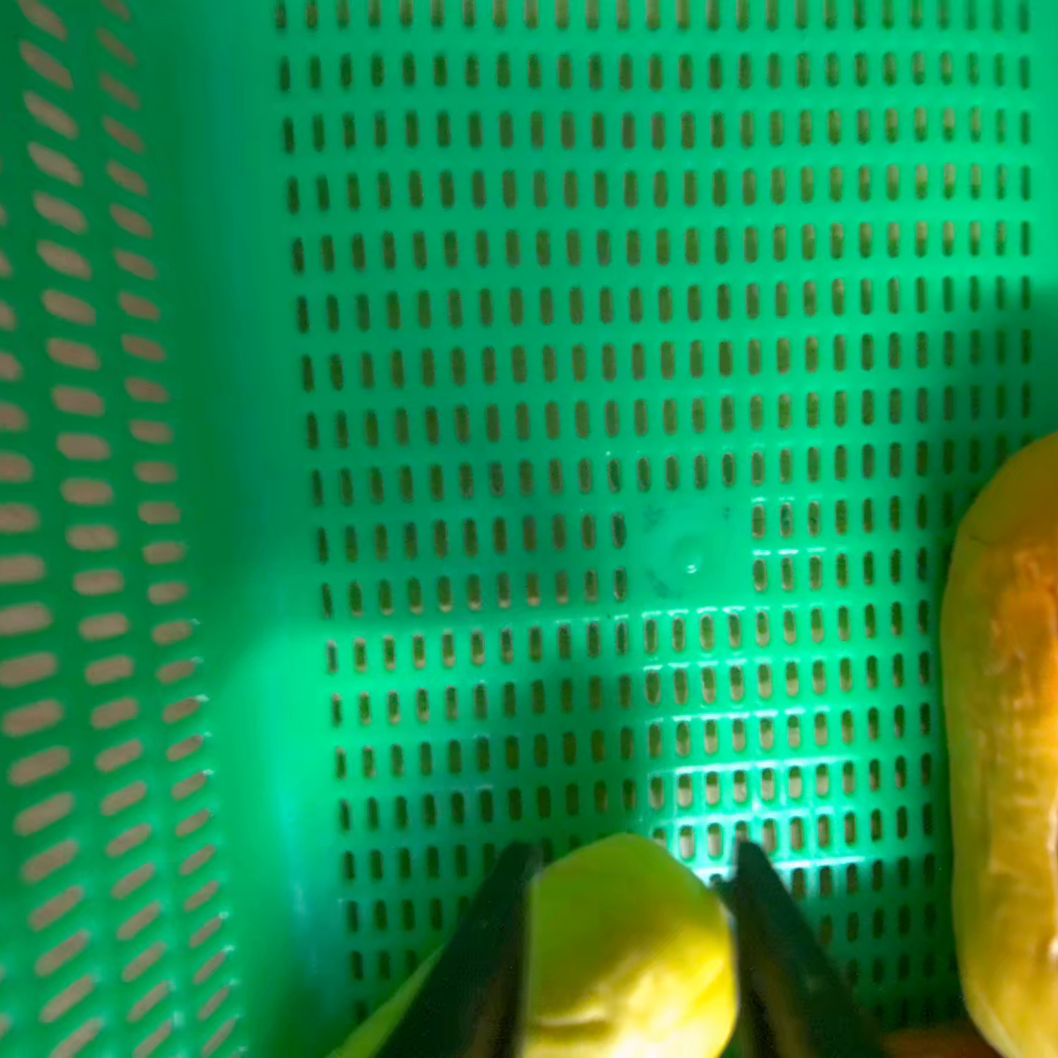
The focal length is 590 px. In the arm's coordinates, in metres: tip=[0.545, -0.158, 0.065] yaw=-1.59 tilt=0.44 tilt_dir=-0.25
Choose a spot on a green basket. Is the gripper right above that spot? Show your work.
Green basket: pixel (396, 402)
Where the gripper would land: (598, 755)
Gap right in the picture ≈ -0.044 m
Gap up in the picture ≈ 0.077 m
Picture right, in the arm's axes = (cos(yaw), sin(yaw)) = (cos(-1.59), sin(-1.59)) = (-0.019, -1.000)
Picture up, in the arm's axes = (-sin(yaw), cos(yaw)) = (1.000, -0.019)
Move = gap right · picture right + gap up · picture up = -0.044 · (-0.019, -1.000) + 0.077 · (1.000, -0.019) = (0.078, 0.043) m
Goal = tip + move = (0.545, -0.158) + (0.078, 0.043) = (0.623, -0.115) m
Distance to move = √(0.078² + 0.043²) = 0.089 m
Lined up (within 0.02 m)? 0.089 ≥ 0.02, so no
